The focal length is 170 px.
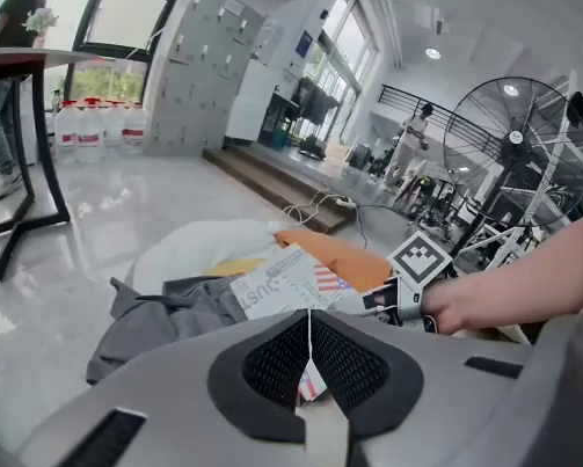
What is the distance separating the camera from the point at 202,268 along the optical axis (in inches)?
17.70

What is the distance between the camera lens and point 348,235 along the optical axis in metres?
1.500

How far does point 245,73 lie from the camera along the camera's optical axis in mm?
1636

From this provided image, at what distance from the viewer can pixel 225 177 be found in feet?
5.408

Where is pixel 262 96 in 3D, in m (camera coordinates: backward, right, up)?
(-1.994, -0.430, 1.844)

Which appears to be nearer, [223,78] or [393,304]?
[393,304]

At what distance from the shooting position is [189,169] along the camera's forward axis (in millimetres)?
1566

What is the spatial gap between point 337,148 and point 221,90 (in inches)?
163.46

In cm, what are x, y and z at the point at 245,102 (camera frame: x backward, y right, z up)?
(-189.6, -62.7, 166.2)

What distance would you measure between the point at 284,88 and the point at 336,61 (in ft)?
6.813

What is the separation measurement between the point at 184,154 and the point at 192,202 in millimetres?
1108

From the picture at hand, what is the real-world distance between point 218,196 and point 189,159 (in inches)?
36.92

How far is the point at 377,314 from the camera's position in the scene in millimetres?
222

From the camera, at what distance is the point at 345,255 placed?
1.627ft

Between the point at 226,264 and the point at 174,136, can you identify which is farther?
the point at 174,136

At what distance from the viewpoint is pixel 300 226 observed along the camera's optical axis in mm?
1315

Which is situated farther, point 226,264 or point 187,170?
point 187,170

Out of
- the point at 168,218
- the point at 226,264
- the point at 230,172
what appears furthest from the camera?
the point at 230,172

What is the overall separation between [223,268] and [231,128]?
2185 millimetres

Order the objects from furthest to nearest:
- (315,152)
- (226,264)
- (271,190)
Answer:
(315,152), (271,190), (226,264)

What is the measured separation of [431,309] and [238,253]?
0.515 m

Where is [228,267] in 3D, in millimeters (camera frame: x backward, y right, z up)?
(-490, -179, -96)

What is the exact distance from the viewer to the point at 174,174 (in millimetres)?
1389
